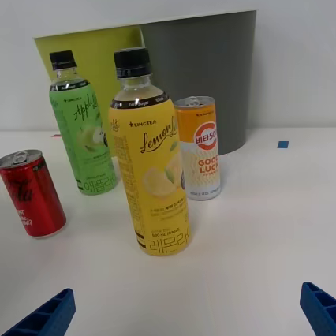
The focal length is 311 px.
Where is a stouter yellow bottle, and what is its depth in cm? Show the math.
Location: (154, 162)
Opposite edges: (131, 49), (165, 255)
Apparent size = sqrt((165 - 131)**2 + (255 - 49)**2) = 209 px
Actual size ~ 20.6 cm
Distance from the camera = focal length * actual size / apparent size = 311 * 20.6 / 209 = 30.7 cm
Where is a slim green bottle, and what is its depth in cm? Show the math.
Location: (82, 127)
Opposite edges: (57, 50), (102, 192)
Apparent size = sqrt((102 - 57)**2 + (192 - 50)**2) = 149 px
Actual size ~ 20.8 cm
Distance from the camera = focal length * actual size / apparent size = 311 * 20.8 / 149 = 43.4 cm
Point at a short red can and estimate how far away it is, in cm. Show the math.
Location: (31, 192)
Opposite edges: (16, 152), (48, 236)
Apparent size = sqrt((48 - 16)**2 + (236 - 152)**2) = 90 px
Actual size ~ 11.2 cm
Distance from the camera = focal length * actual size / apparent size = 311 * 11.2 / 90 = 38.7 cm
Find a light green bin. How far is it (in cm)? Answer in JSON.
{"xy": [96, 50], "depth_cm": 51.8}
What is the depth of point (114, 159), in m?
0.615
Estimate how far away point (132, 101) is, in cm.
26.6
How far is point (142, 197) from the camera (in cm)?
30.7
